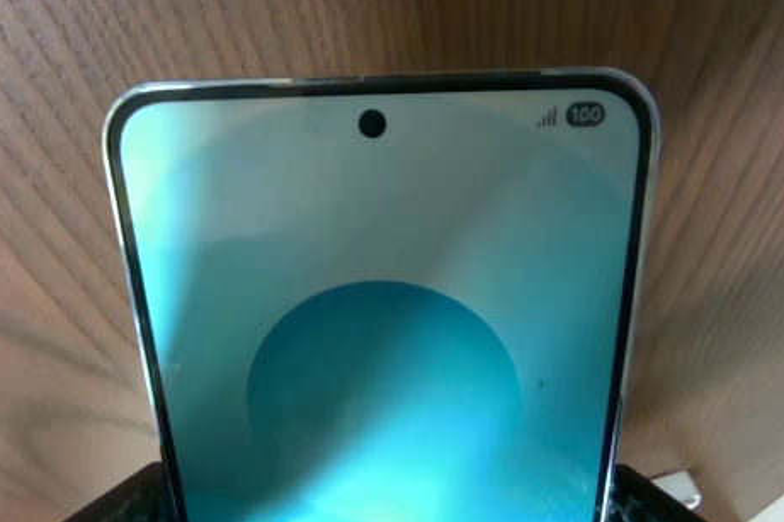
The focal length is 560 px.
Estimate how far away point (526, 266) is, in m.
0.075
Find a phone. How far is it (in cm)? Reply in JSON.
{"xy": [383, 225], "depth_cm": 7.3}
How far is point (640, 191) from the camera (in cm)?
7.1
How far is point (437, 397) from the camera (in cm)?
8.1
